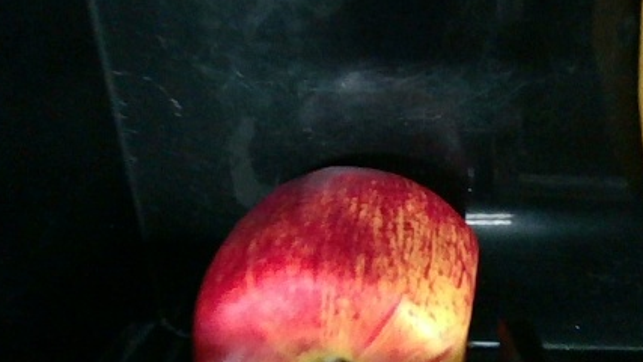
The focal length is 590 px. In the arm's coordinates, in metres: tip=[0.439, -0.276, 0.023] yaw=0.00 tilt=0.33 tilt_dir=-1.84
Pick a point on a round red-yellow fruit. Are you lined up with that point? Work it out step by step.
Round red-yellow fruit: pixel (332, 317)
Going straight down, the gripper lands at: (332, 334)
Offset right in the picture ≈ 0.005 m
Offset up in the picture ≈ 0.034 m
Picture right, in the arm's axes = (cos(yaw), sin(yaw)) = (cos(0.00), sin(0.00)) = (1.000, 0.000)
Picture up, in the arm's axes = (-sin(yaw), cos(yaw)) = (0.000, 1.000)
Move = offset right * picture right + offset up * picture up = 0.005 * (1.000, 0.000) + 0.034 * (0.000, 1.000) = (0.005, 0.034) m
Target = tip + move = (0.439, -0.276) + (0.005, 0.034) = (0.444, -0.242) m
Length of the move = sqrt(0.005^2 + 0.034^2) = 0.034 m
Lined up (within 0.02 m)? 0.034 >= 0.02, so no
